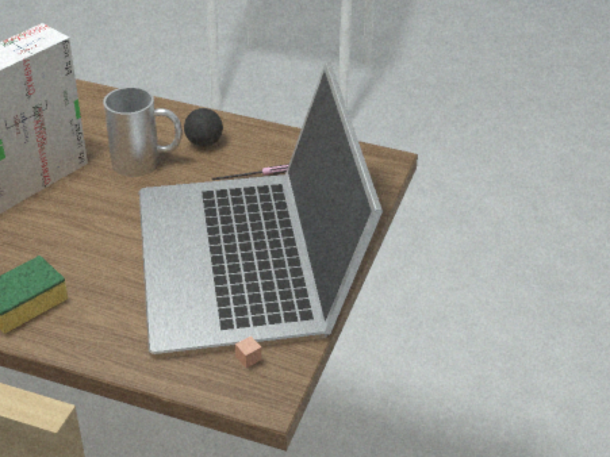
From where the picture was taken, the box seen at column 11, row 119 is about 4.4 feet away.
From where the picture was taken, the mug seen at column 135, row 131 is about 4.7 feet away.
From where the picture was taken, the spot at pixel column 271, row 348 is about 4.1 feet away.
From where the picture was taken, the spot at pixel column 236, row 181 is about 4.8 feet away.
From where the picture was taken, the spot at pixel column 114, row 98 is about 4.8 feet away.
